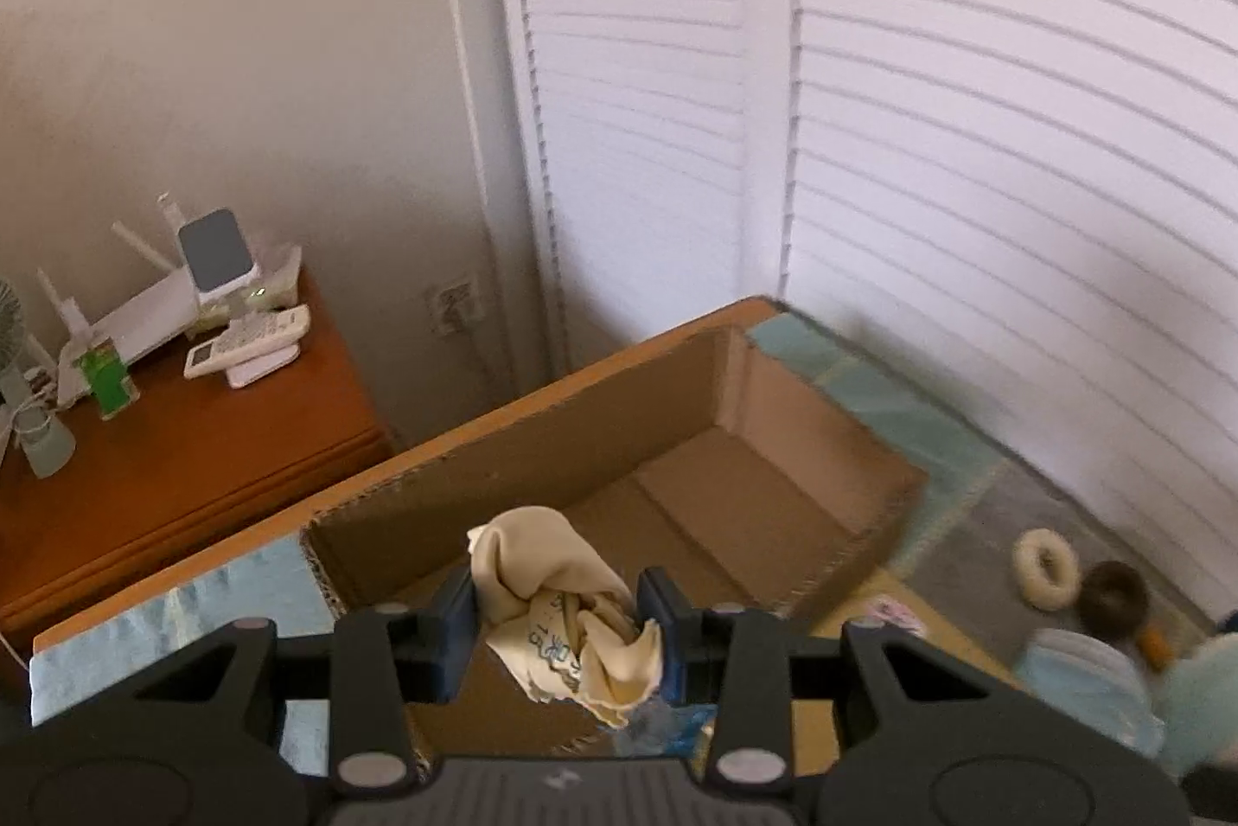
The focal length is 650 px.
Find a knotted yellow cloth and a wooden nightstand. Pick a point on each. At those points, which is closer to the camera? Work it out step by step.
Knotted yellow cloth: pixel (557, 609), depth ~ 12.9 cm
Wooden nightstand: pixel (196, 460), depth ~ 48.1 cm
Compare the depths: 12.9 < 48.1
Closer: knotted yellow cloth
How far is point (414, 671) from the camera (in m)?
0.096
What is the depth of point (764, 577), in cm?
28.0
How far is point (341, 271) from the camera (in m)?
0.824
